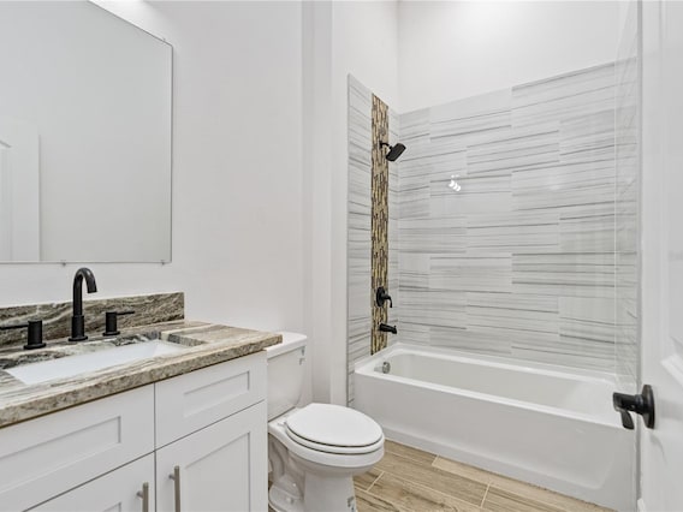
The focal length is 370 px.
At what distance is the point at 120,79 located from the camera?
136 centimetres

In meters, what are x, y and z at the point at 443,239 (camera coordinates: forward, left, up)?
(2.92, -0.79, 0.13)

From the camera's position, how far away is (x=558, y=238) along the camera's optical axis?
250 cm

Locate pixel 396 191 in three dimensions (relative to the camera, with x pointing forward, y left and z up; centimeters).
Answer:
(308, -45, 53)

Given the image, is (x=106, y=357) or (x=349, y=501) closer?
(x=106, y=357)

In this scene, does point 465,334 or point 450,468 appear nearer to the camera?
point 450,468

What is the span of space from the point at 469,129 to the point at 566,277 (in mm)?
1252

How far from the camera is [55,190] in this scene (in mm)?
1184

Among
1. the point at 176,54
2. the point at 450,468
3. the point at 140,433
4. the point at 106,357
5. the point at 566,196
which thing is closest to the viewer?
the point at 140,433

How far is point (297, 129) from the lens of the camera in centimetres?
228

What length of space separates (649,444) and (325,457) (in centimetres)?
105

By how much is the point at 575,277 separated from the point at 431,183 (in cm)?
119

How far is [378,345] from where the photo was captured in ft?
9.10

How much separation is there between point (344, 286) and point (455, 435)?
108 centimetres

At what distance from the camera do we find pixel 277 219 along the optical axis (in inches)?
83.3

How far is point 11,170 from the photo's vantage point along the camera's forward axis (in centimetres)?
107

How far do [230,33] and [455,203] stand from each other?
1.91 meters

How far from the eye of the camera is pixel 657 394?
2.16 ft

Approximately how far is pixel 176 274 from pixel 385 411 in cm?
159

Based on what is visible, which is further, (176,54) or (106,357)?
(176,54)

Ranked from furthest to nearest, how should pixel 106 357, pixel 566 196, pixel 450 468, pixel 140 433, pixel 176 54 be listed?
pixel 566 196 > pixel 450 468 > pixel 176 54 > pixel 106 357 > pixel 140 433

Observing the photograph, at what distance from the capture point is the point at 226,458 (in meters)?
1.07

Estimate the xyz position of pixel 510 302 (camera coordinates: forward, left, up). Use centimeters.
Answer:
(266, -119, -33)
